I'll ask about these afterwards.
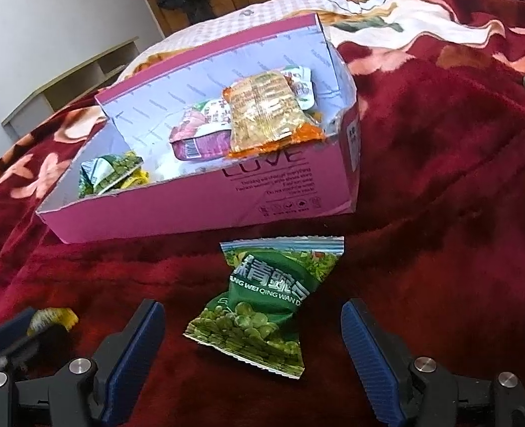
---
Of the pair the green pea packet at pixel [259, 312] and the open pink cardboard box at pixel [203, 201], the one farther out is the open pink cardboard box.
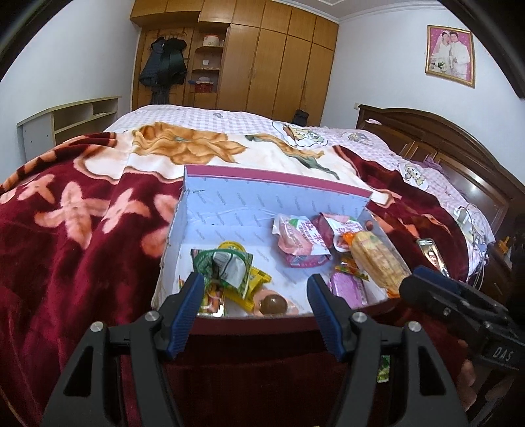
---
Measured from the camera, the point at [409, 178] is 32.6 in away.
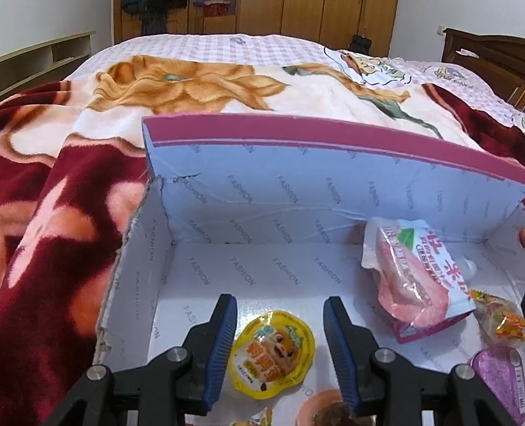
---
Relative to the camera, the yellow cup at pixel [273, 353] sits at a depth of 4.3 in.
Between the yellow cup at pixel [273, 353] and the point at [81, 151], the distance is 9.2 in.
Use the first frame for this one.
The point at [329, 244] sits 5.5 in from the camera.
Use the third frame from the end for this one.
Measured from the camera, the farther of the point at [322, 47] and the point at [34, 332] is the point at [322, 47].
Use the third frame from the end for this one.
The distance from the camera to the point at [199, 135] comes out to 9.7 in.
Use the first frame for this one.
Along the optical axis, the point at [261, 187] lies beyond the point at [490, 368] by 3.5 in.
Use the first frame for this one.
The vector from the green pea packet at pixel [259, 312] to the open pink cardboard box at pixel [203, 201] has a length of 3.2 in.
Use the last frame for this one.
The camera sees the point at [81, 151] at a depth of 8.3 in.
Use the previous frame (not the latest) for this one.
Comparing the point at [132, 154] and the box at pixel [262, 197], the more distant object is the point at [132, 154].
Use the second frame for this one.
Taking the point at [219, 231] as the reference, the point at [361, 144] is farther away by 30.9 in.
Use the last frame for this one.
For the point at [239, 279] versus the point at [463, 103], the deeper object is the point at [463, 103].
